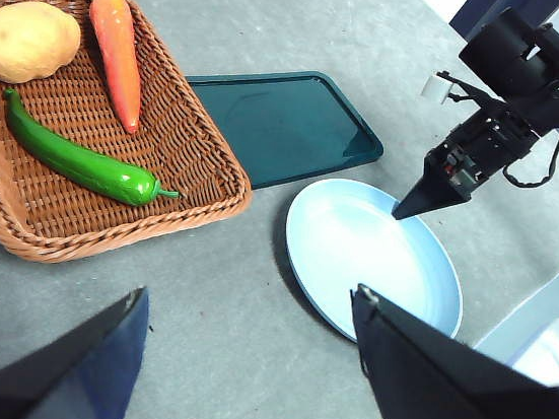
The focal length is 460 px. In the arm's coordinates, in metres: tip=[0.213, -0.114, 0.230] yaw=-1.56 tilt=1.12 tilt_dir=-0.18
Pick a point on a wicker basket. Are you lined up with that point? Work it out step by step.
Wicker basket: at (123, 235)
Spot straight below the gripper: below the picture
Offset right in the picture ≈ -0.035 m
Offset up in the picture ≈ 0.125 m
Picture right, in the arm's axes = (cos(yaw), sin(yaw)) = (cos(-1.56), sin(-1.56)) = (0.011, -1.000)
Picture up, in the arm's axes = (-sin(yaw), cos(yaw)) = (1.000, 0.011)
Move = offset right × picture right + offset up × picture up = -0.035 × (0.011, -1.000) + 0.125 × (1.000, 0.011) = (0.125, 0.036) m
Goal = tip + move = (0.213, -0.114) + (0.125, 0.036) = (0.338, -0.078) m
Distance to move = √(0.125² + 0.036²) = 0.130 m
Lined up (within 0.02 m)? 0.130 ≥ 0.02, so no
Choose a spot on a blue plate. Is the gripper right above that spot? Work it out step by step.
Blue plate: at (365, 269)
Spot straight below the gripper: below the picture
Offset right in the picture ≈ 0.209 m
Offset up in the picture ≈ 0.197 m
Picture right, in the arm's axes = (cos(yaw), sin(yaw)) = (cos(-1.56), sin(-1.56)) = (0.011, -1.000)
Picture up, in the arm's axes = (-sin(yaw), cos(yaw)) = (1.000, 0.011)
Move = offset right × picture right + offset up × picture up = 0.209 × (0.011, -1.000) + 0.197 × (1.000, 0.011) = (0.199, -0.207) m
Goal = tip + move = (0.213, -0.114) + (0.199, -0.207) = (0.412, -0.321) m
Distance to move = √(0.199² + (-0.207)²) = 0.287 m
Lined up (within 0.02 m)? 0.287 ≥ 0.02, so no
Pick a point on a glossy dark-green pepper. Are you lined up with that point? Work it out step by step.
Glossy dark-green pepper: at (81, 162)
Spot straight below the gripper: below the picture
Offset right in the picture ≈ -0.077 m
Offset up in the picture ≈ 0.198 m
Picture right, in the arm's axes = (cos(yaw), sin(yaw)) = (cos(-1.56), sin(-1.56)) = (0.011, -1.000)
Picture up, in the arm's axes = (-sin(yaw), cos(yaw)) = (1.000, 0.011)
Move = offset right × picture right + offset up × picture up = -0.077 × (0.011, -1.000) + 0.198 × (1.000, 0.011) = (0.197, 0.079) m
Goal = tip + move = (0.213, -0.114) + (0.197, 0.079) = (0.410, -0.035) m
Distance to move = √(0.197² + 0.079²) = 0.212 m
Lined up (within 0.02 m)? 0.212 ≥ 0.02, so no
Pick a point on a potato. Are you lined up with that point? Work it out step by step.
Potato: at (26, 41)
Spot straight below the gripper: below the picture
Offset right in the picture ≈ -0.145 m
Offset up in the picture ≈ 0.292 m
Picture right, in the arm's axes = (cos(yaw), sin(yaw)) = (cos(-1.56), sin(-1.56)) = (0.011, -1.000)
Picture up, in the arm's axes = (-sin(yaw), cos(yaw)) = (1.000, 0.011)
Move = offset right × picture right + offset up × picture up = -0.145 × (0.011, -1.000) + 0.292 × (1.000, 0.011) = (0.290, 0.148) m
Goal = tip + move = (0.213, -0.114) + (0.290, 0.148) = (0.503, 0.034) m
Distance to move = √(0.290² + 0.148²) = 0.326 m
Lined up (within 0.02 m)? 0.326 ≥ 0.02, so no
